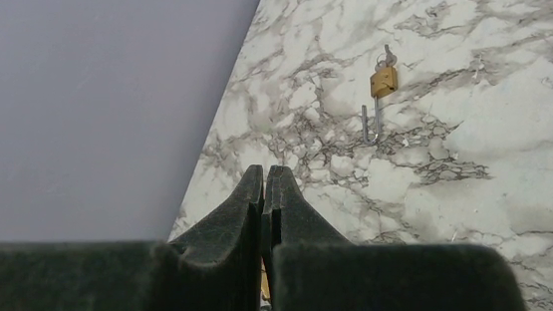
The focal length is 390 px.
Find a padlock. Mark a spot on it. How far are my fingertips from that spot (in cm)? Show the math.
Where the fingertips would meet: at (268, 173), depth ≈ 14.9 cm
Padlock: at (383, 81), depth ≈ 41.7 cm
Forward = object depth − fingertip depth = 41.7 − 14.9 = 26.8 cm
Right of the fingertips ≈ 10.9 cm
Down from the fingertips ≈ -6.5 cm
Distance = √(forward² + right² + down²) = √(26.8² + 10.9² + (-6.5)²) = 29.7 cm
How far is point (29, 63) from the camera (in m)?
0.61
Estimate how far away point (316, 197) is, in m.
0.45
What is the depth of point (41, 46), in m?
0.62
